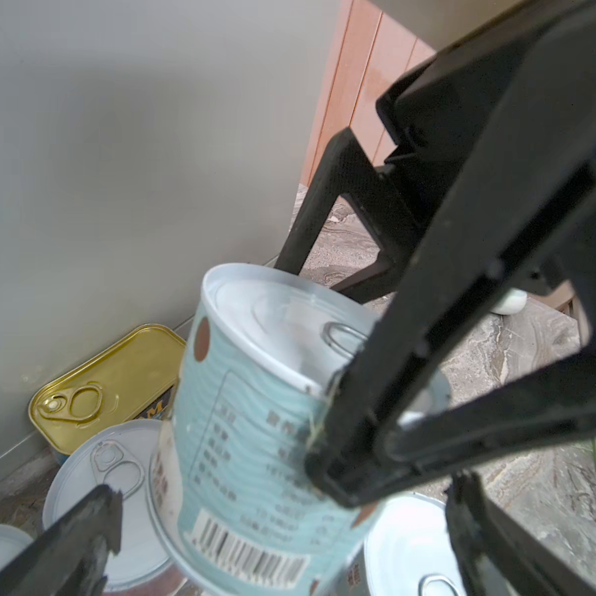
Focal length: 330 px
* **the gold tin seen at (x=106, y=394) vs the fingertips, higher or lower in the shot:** higher
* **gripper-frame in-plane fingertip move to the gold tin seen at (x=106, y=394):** left: 109 mm / down: 55 mm
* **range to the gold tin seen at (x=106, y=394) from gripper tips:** 164 mm
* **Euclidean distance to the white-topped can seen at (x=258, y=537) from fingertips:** 15 mm
